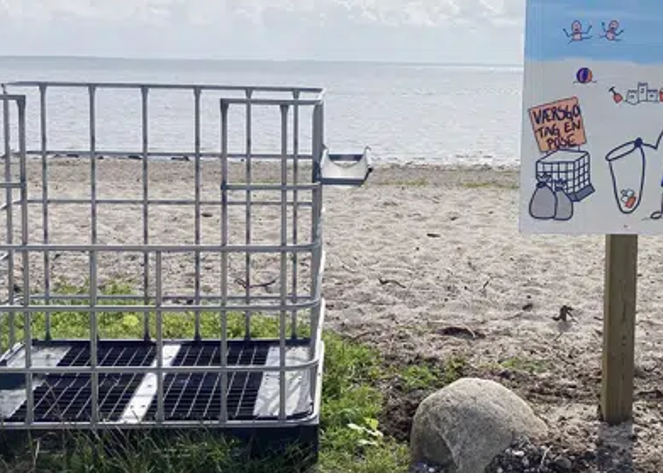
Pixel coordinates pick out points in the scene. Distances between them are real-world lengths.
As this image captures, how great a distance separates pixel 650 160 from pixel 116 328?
358 centimetres

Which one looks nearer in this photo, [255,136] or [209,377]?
[209,377]

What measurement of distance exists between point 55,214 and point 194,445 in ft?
26.1

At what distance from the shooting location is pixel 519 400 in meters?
5.14

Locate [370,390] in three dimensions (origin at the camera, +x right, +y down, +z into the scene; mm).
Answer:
(211, 817, 5815)

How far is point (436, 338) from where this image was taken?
699cm

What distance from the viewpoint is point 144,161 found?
5628 mm

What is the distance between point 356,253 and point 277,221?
2.71 meters

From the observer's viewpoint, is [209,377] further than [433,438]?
Yes

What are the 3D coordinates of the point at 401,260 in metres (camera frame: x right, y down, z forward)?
(0.62, 0.21, 9.64)

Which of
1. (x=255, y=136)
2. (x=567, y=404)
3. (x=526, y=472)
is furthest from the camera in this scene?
(x=255, y=136)

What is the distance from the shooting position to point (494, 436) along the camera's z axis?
484 centimetres

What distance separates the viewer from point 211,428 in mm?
4905

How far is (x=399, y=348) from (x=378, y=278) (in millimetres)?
2075

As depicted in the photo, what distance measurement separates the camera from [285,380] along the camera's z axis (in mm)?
5242

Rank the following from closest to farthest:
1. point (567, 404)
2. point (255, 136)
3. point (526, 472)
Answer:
point (526, 472) < point (567, 404) < point (255, 136)

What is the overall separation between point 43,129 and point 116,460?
6.10ft

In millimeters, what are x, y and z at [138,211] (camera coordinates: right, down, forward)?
(-2259, -305, 13107)

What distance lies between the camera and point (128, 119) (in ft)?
136

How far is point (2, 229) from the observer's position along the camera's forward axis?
10748 mm

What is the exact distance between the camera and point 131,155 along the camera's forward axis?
18.0 feet

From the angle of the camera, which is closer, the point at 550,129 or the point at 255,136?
the point at 550,129

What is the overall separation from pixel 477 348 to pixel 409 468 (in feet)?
6.49
